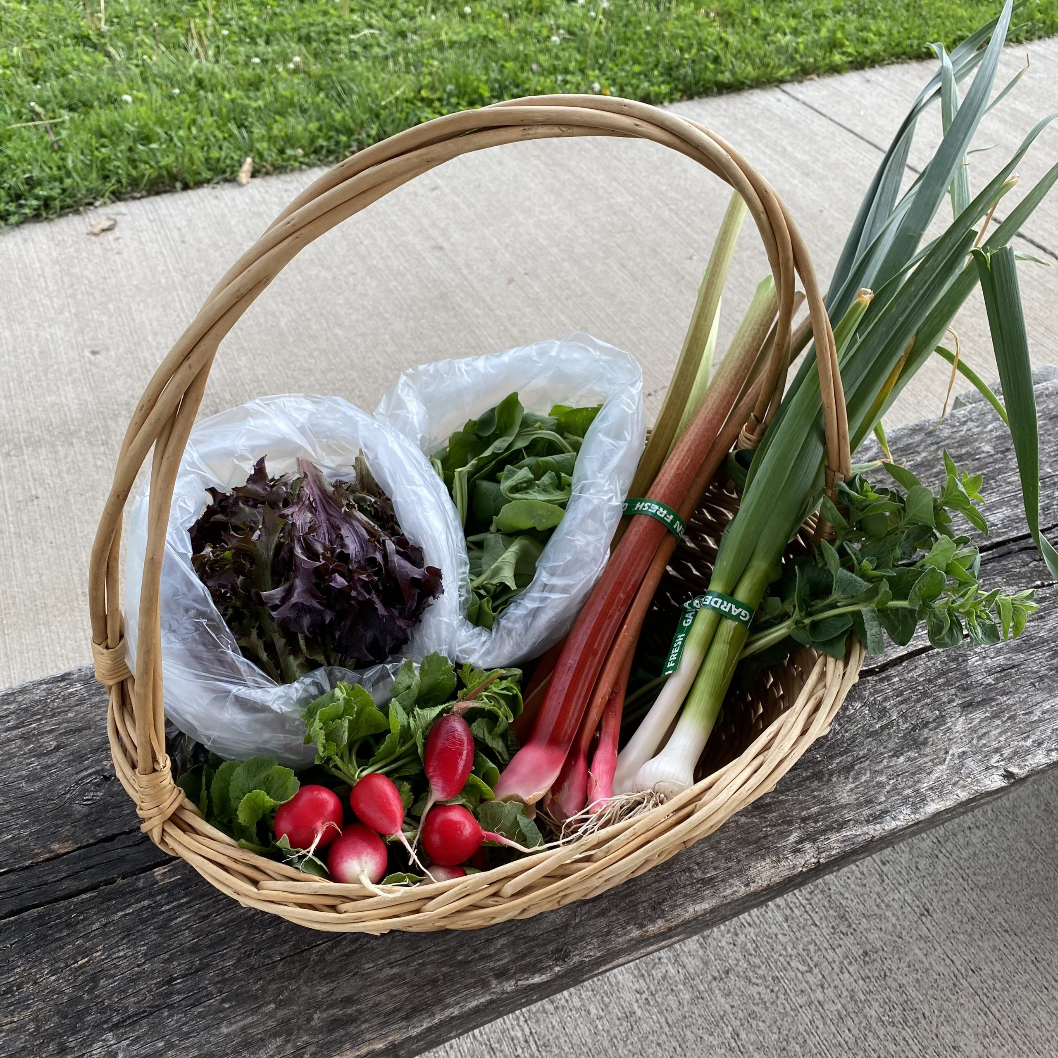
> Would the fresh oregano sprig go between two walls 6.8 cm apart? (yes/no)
No
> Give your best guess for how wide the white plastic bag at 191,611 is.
20.5 cm
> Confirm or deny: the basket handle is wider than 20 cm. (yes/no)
Yes
